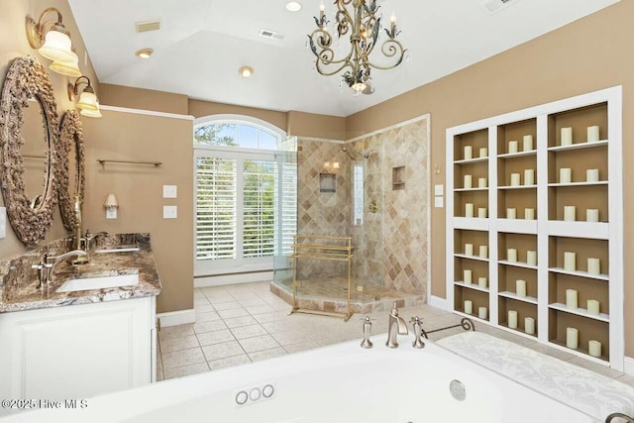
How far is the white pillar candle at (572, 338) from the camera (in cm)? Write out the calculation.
Endpoints: (572, 327), (572, 349)
True size ≈ 19.0 cm
Size in pixels = 349 - 327 = 22 px
Focal length ≈ 350 px
Depth = focal length · true size / size in pixels = 350 · 19.0 / 22 = 302.3 cm
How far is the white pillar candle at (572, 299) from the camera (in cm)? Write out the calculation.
Endpoints: (571, 289), (571, 309)
True size ≈ 17.4 cm
Size in pixels = 309 - 289 = 20 px
Depth = focal length · true size / size in pixels = 350 · 17.4 / 20 = 304.5 cm
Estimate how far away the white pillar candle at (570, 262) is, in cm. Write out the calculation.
Endpoints: (569, 251), (569, 271)
True size ≈ 17.0 cm
Size in pixels = 271 - 251 = 20 px
Depth = focal length · true size / size in pixels = 350 · 17.0 / 20 = 297.5 cm
